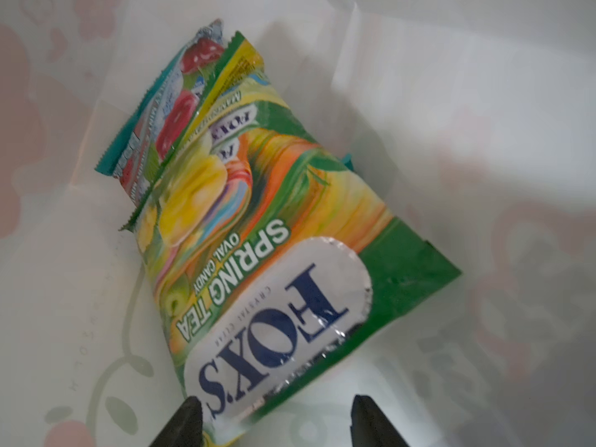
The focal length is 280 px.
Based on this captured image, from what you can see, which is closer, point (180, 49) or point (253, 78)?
point (253, 78)

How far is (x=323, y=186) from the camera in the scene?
110 mm

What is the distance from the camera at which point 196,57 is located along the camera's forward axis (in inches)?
6.43

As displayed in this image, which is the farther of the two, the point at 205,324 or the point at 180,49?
the point at 180,49

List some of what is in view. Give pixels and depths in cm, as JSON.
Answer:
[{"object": "green-and-yellow snack", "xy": [271, 264], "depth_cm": 10.8}, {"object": "teal-and-red snack", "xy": [158, 126], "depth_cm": 17.0}]

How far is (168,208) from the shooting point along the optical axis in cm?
14.3

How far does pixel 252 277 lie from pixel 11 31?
155 millimetres

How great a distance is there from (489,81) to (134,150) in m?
0.190

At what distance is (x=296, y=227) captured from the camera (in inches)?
4.24

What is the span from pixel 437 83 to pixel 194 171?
10.6cm

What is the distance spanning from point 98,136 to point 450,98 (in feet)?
0.687

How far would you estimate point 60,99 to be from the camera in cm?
15.9

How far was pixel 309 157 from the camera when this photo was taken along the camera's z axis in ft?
0.381

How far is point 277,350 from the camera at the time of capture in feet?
0.335

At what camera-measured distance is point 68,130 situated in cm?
17.1

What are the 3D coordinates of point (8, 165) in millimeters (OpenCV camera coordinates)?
(-158, -30, 144)

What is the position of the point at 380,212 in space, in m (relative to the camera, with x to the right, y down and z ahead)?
(0.028, -0.003, 0.102)

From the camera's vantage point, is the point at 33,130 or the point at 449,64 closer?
the point at 449,64
